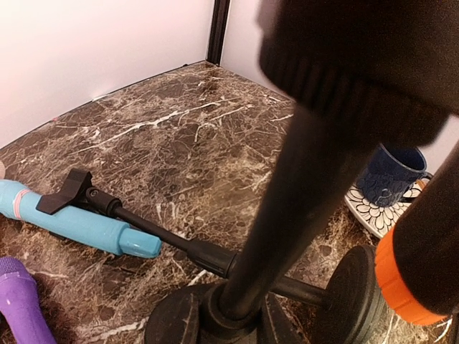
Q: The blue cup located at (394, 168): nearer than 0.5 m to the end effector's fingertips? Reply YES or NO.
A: YES
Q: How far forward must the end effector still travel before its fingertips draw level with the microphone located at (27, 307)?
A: 1.8 cm
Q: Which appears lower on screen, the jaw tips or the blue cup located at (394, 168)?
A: the jaw tips
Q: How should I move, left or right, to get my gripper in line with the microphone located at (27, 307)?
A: left
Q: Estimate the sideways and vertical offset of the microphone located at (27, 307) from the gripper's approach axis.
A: left 16.8 cm / down 7.4 cm
